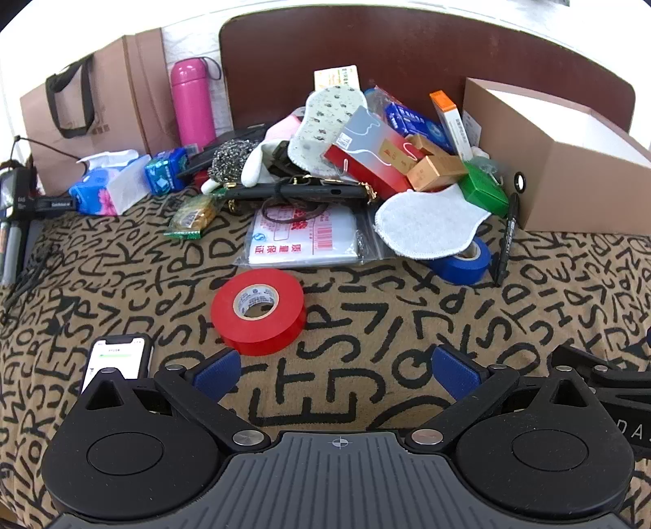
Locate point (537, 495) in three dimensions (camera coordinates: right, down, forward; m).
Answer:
(0.037, 0.040, 0.035)

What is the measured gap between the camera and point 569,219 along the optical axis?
28.4cm

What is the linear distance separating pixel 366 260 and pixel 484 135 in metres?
0.289

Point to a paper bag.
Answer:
[86,106]

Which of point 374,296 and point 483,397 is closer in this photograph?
point 483,397

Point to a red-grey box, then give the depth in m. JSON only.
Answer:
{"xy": [368, 153], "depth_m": 0.269}

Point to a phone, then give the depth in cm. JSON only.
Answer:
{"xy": [118, 360], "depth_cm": 19.2}

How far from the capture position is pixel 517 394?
0.260 feet

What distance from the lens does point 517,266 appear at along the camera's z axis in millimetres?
263

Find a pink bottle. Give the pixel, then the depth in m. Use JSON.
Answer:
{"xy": [191, 102], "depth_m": 0.389}

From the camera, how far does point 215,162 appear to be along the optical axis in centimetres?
28.5

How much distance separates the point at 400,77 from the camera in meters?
0.408

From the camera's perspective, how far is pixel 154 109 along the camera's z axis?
15.04 inches

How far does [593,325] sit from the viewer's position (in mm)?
203

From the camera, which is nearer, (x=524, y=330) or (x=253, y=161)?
(x=524, y=330)

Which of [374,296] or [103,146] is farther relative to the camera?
[103,146]

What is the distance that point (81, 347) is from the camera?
0.677 feet

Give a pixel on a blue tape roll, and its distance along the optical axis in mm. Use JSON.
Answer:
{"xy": [464, 261], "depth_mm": 243}

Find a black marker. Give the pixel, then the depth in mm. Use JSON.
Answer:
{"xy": [507, 240], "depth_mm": 265}

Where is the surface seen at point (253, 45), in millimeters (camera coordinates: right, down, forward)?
(-134, -368, 368)

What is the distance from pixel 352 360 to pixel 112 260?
0.992ft

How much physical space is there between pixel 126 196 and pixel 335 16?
41.6 centimetres

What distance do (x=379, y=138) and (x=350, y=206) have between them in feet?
0.285
